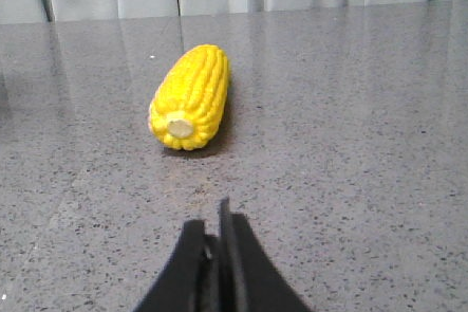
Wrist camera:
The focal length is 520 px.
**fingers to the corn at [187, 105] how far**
Close to 0.232 m.

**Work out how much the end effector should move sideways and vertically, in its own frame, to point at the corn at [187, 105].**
You'd move 0.018 m left and 0.044 m down.

